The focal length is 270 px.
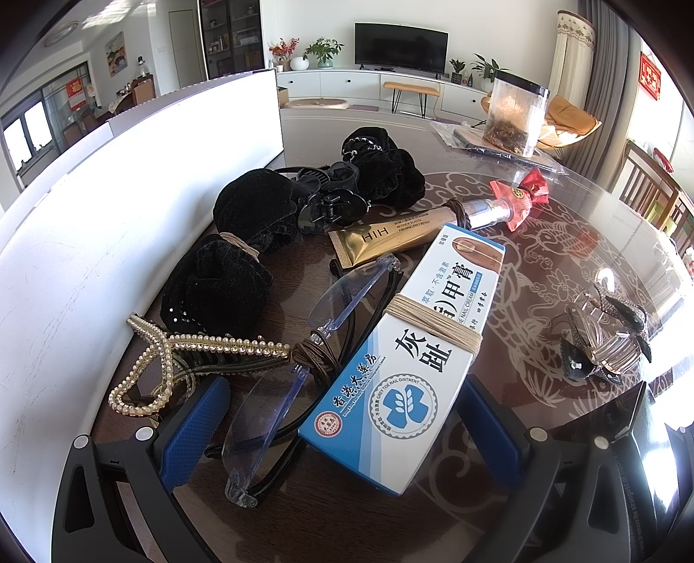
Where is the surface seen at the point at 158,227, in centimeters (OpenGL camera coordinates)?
(-10.7, 4.2, -12.7)

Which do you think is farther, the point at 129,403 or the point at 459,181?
the point at 459,181

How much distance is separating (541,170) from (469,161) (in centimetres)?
14.9

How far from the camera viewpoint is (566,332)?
0.396 ft

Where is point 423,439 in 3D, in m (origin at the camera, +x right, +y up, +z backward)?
(0.026, -0.045, -0.074)

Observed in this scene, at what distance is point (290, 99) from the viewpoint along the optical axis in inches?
84.65

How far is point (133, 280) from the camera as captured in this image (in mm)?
117

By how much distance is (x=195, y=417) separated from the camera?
76mm

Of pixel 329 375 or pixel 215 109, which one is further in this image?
pixel 215 109

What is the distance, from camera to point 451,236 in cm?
13.6

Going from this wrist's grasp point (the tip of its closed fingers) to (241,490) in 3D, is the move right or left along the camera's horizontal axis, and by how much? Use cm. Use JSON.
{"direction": "left", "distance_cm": 3.8}

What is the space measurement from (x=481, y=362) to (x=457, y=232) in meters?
0.072

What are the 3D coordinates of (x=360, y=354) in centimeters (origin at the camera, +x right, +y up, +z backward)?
(0.7, -2.0, -9.4)

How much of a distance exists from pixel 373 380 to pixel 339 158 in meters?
0.227

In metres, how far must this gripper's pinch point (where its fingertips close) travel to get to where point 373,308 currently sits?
0.034

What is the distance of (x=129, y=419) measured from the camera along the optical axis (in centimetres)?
9.5

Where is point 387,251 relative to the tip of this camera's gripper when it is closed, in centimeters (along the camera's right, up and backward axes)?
(2.7, 6.1, -1.9)

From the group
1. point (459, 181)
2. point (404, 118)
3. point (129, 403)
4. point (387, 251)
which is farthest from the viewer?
point (404, 118)

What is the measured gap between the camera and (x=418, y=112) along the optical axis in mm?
1982

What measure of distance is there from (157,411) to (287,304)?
0.082 metres

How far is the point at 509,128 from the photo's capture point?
0.863 feet

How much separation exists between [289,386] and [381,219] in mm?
124

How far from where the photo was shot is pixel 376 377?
0.088 m

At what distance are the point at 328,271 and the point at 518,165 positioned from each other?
32.1 cm

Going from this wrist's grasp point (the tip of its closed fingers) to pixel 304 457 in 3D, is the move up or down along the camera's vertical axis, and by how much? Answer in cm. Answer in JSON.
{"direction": "down", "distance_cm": 2.9}

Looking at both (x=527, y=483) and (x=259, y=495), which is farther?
(x=259, y=495)

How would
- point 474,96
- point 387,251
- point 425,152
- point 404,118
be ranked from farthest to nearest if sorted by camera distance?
1. point 474,96
2. point 404,118
3. point 425,152
4. point 387,251
